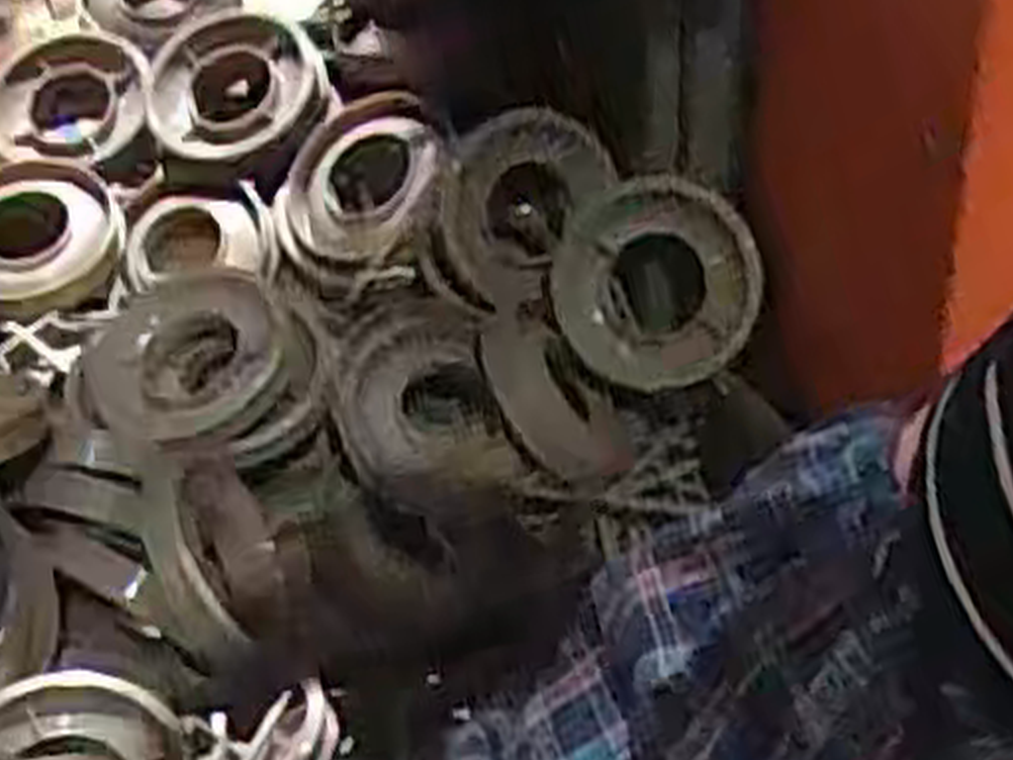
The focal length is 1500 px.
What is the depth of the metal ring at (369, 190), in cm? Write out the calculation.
Edges: (359, 99), (358, 265)
Physical size ≈ 11.3 cm
Size in the image = √((359 − 358)² + (265 − 99)²) = 166 px
Depth = focal length × physical size / size in the image = 1500 × 11.3 / 166 = 102.1 cm
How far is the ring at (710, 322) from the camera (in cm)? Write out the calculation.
Edges: (652, 174), (652, 394)
Physical size ≈ 13.3 cm
Size in the image = 394 − 174 = 220 px
Depth = focal length × physical size / size in the image = 1500 × 13.3 / 220 = 90.7 cm
